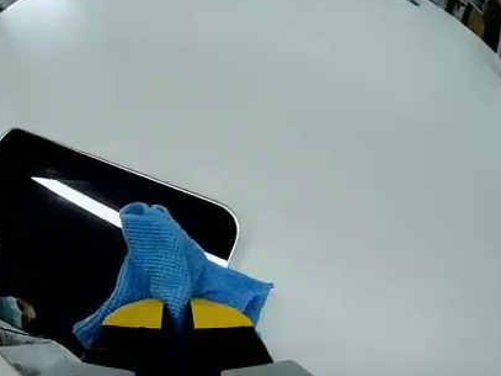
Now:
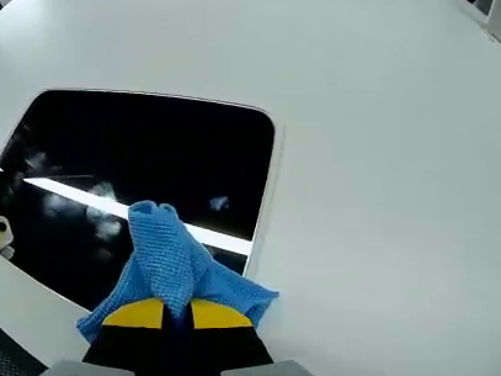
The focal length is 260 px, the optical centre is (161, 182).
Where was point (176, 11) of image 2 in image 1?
[175, 42]
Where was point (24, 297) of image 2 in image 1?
out of view
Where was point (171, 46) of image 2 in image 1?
[158, 88]
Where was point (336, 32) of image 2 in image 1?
[352, 90]
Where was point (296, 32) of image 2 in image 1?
[304, 87]
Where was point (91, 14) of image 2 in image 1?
[89, 31]
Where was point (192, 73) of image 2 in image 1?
[172, 129]
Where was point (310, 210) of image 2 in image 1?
hidden
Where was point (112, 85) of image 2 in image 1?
[86, 129]
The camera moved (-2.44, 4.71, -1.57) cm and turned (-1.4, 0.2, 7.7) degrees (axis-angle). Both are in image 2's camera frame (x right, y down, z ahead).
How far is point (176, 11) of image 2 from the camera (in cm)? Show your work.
Match in image 1: (175, 42)
Lens distortion: too large to triangulate
Depth by eye ≈ 25.8 cm
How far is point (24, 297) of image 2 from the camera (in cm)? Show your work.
Match in image 1: out of view, so can't triangulate
Depth by eye ≈ 15.4 cm
